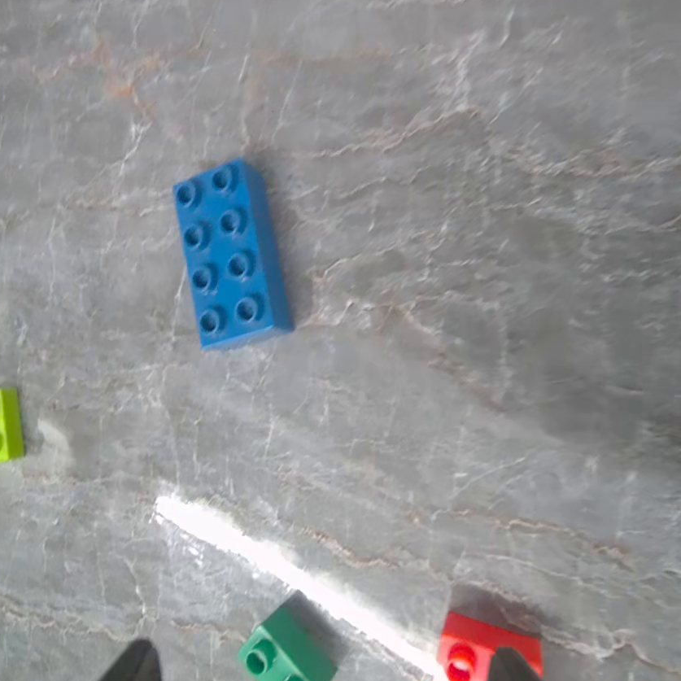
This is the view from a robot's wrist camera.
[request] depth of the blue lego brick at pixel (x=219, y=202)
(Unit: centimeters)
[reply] The range from the camera to the blue lego brick at pixel (x=219, y=202) is 21.2 centimeters.
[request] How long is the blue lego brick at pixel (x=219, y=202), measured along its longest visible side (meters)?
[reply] A ruler laid along the blue lego brick at pixel (x=219, y=202) would read about 0.063 meters.
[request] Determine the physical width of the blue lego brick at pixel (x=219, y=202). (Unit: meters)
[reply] For the blue lego brick at pixel (x=219, y=202), the width is 0.035 meters.
